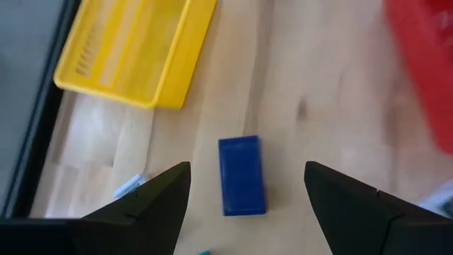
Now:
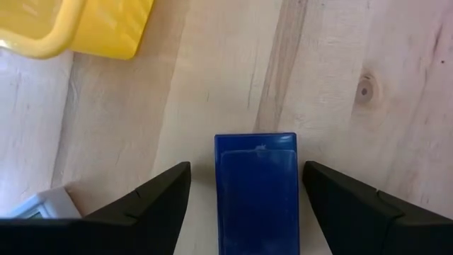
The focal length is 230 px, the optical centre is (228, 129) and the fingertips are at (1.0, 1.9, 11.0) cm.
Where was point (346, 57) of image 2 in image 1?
[290, 94]
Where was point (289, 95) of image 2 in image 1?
[260, 117]
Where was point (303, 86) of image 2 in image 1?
[267, 112]
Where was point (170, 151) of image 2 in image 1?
[200, 154]
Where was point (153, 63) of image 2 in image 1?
[190, 110]
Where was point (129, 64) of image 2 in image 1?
[179, 112]
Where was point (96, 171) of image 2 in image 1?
[163, 167]
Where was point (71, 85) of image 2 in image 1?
[153, 125]
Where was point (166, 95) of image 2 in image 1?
[197, 125]
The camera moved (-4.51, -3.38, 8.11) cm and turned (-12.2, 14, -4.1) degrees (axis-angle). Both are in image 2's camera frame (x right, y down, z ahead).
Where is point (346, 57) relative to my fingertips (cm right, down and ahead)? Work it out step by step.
Match in image 1: (290, 94)
Lens distortion: small
Corrected for the turn = (290, 94) rotated by (12.2, -14, 4.1) degrees = (238, 46)
Shift in x = 238 - 346 = -108 px
Pixels from centre = 238 - 228 = 10 px
Depth = (focal length * move right - pixels from centre * move ahead) / shift = (230 * (-4.51) - 10 * 8.11) / (-108) = (-1037.3 - 81.1) / (-108) = -1118.4 / (-108) = 10.4 cm
Right of the camera = (x - centre x) * depth / focal length = (346 - 228) * 10.4 / 230 = 5.3 cm
Down from the camera = (y - centre y) * depth / focal length = (57 - 129) * 10.4 / 230 = -3.3 cm
Offset = (right, down, depth) - fingertips = (5.3, -3.3, 10.4) - (1.0, 1.9, 11.0) = (4.3, -5.2, -0.6) cm
Between the fingers? no
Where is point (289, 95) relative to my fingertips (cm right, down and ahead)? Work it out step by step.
Match in image 1: (260, 117)
Lens distortion: small
Corrected for the turn = (260, 117) rotated by (12.2, -14, 4.1) degrees = (206, 67)
Shift in x = 206 - 289 = -83 px
Pixels from centre = 206 - 228 = -22 px
Depth = (focal length * move right - pixels from centre * move ahead) / shift = (230 * (-4.51) - (-22) * 8.11) / (-83) = (-1037.3 - (-178.42)) / (-83) = -858.88 / (-83) = 10.3 cm
Right of the camera = (x - centre x) * depth / focal length = (289 - 228) * 10.3 / 230 = 2.7 cm
Down from the camera = (y - centre y) * depth / focal length = (95 - 129) * 10.3 / 230 = -1.5 cm
Offset = (right, down, depth) - fingertips = (2.7, -1.5, 10.3) - (1.0, 1.9, 11.0) = (1.7, -3.4, -0.7) cm
Between the fingers? no
